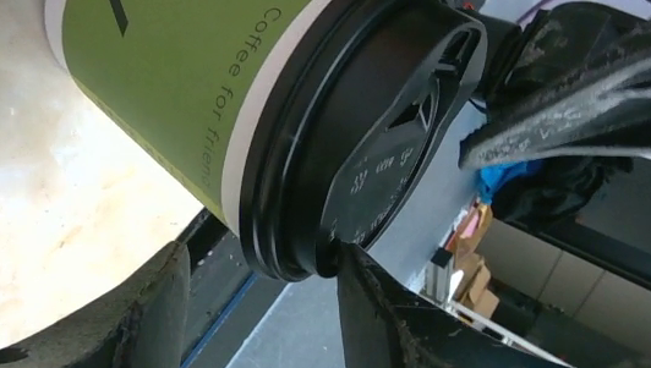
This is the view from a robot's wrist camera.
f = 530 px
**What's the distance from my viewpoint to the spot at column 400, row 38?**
About 11.9 cm from the camera.

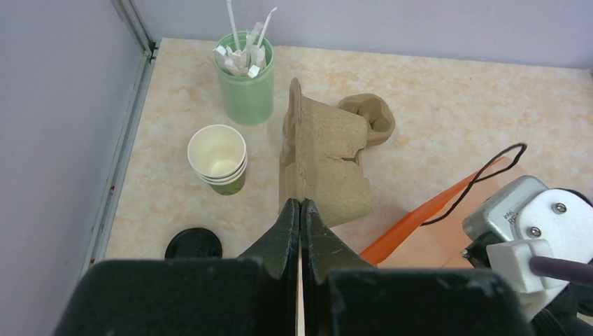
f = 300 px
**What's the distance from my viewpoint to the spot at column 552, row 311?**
About 17.5 cm from the camera.

